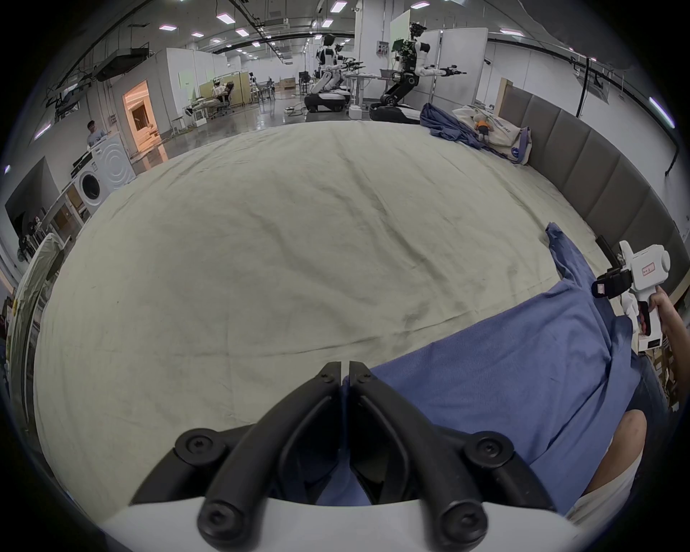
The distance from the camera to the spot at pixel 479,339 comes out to 15.5 cm.
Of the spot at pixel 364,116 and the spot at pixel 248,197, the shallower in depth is the spot at pixel 248,197.
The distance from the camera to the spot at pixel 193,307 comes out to 17.6 cm.
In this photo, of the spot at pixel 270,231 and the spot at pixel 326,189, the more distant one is the spot at pixel 326,189.
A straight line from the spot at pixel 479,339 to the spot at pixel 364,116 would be 348.6 cm long.
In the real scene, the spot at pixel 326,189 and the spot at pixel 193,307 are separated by 24.9 cm, point to point.
